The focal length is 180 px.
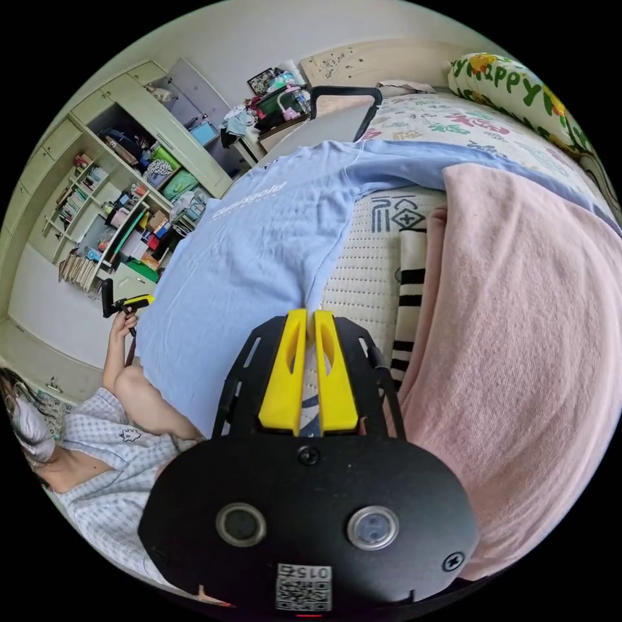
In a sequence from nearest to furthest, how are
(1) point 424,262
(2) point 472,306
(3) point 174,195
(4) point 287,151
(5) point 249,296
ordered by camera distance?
1. (2) point 472,306
2. (1) point 424,262
3. (5) point 249,296
4. (4) point 287,151
5. (3) point 174,195

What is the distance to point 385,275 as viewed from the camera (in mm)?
169

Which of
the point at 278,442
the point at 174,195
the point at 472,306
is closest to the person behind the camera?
the point at 278,442

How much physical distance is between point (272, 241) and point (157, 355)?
1.066 feet

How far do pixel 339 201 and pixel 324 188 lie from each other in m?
0.058

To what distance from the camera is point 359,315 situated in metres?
0.165

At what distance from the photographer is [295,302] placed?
0.184m

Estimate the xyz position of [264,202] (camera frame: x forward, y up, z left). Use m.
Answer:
(0.328, 0.231, 0.099)

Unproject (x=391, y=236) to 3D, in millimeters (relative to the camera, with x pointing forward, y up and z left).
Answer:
(182, 87, -88)

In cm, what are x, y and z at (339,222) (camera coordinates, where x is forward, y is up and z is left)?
(21.3, 11.7, -3.5)

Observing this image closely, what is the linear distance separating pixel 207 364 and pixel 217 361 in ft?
0.068

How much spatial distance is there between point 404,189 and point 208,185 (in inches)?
99.25

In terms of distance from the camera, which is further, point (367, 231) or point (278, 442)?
point (367, 231)

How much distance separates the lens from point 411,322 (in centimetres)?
13.7

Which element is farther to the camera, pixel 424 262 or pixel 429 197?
pixel 429 197

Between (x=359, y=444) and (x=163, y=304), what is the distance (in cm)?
50.1

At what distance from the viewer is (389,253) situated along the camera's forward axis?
6.95 inches

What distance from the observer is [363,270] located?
182 millimetres

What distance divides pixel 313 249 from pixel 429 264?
12.7cm

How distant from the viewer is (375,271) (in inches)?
6.92

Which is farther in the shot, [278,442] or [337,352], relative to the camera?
[337,352]

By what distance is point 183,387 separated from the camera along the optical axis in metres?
0.217

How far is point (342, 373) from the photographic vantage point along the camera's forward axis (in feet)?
0.249
